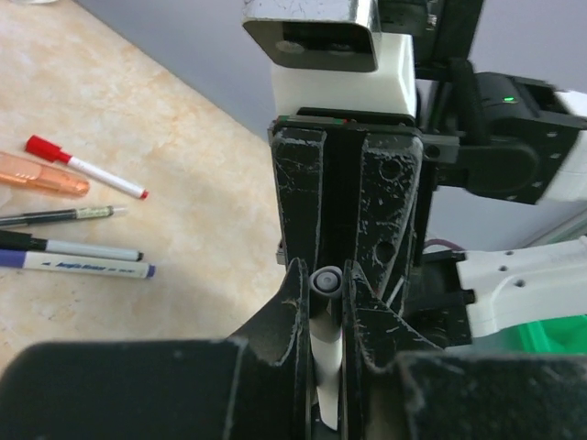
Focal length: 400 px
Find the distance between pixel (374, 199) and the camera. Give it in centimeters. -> 15.2
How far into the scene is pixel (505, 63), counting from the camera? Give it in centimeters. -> 49.5
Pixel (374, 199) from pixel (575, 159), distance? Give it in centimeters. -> 15.9
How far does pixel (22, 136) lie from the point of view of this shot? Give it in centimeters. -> 37.0
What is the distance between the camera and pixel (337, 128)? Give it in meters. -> 0.158
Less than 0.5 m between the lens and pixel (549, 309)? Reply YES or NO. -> YES
